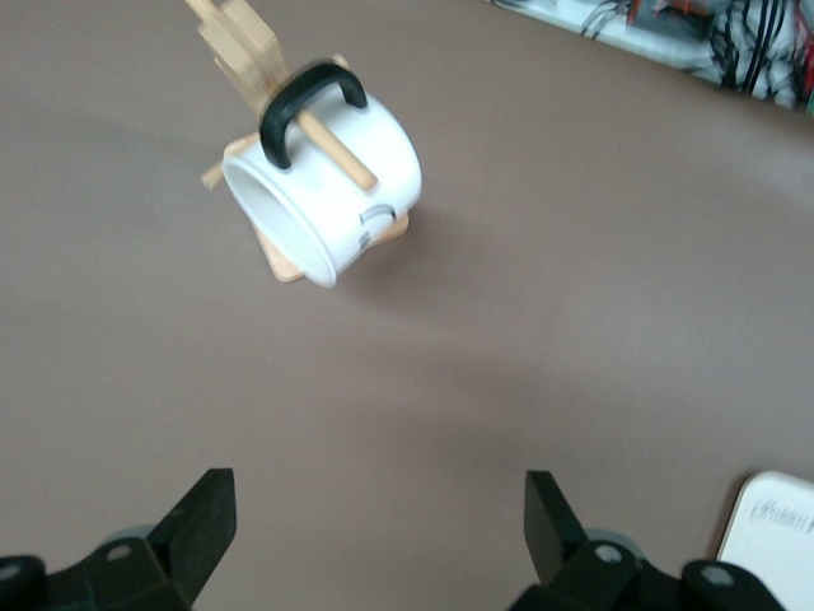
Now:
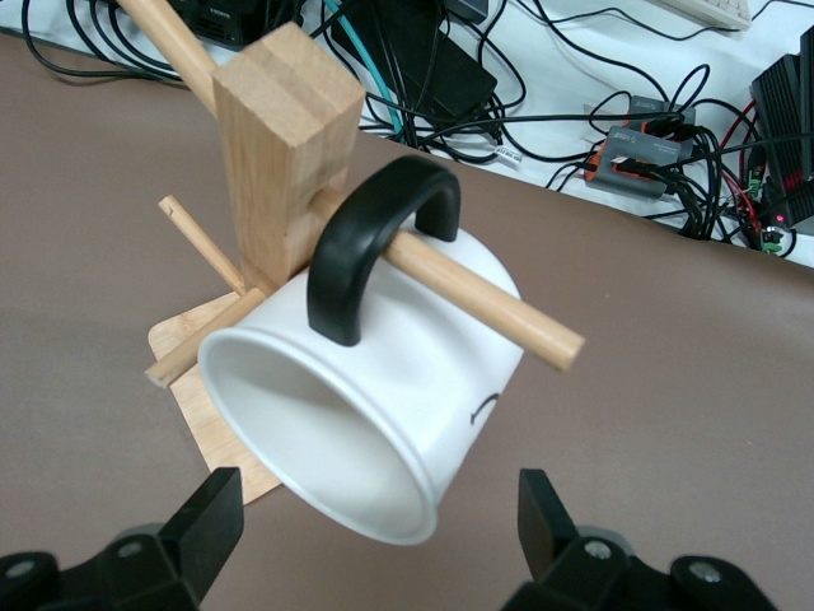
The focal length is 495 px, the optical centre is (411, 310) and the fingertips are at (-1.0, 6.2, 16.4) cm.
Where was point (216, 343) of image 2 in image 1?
[226, 165]
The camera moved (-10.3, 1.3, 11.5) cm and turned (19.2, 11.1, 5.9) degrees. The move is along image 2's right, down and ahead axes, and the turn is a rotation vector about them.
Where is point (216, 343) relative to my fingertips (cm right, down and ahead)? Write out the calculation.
Same point in image 1: (226, 165)
Lens distortion: small
With the camera's turn undone = (226, 165) rotated by (-19.2, -11.1, -5.9) degrees = (109, 355)
Shift in x = 109 - 216 = -107 px
Pixels from centre = 109 - 411 = -302 px
Depth = (focal length · move right - pixels from centre · move ahead) / shift = (495 · (-10.3) - (-302) · 11.5) / (-107) = (-5098.5 - (-3473)) / (-107) = -1625.5 / (-107) = 15.2 cm
Right of the camera = (x - centre x) · depth / focal length = (216 - 411) · 15.2 / 495 = -6.0 cm
Down from the camera = (y - centre y) · depth / focal length = (343 - 310) · 15.2 / 495 = 1.0 cm
From the fingertips = (right, down, depth) - fingertips = (-6.0, 1.0, 15.2) - (-1.0, 6.2, 16.4) = (-5.0, -5.2, -1.2) cm
Between the fingers? no
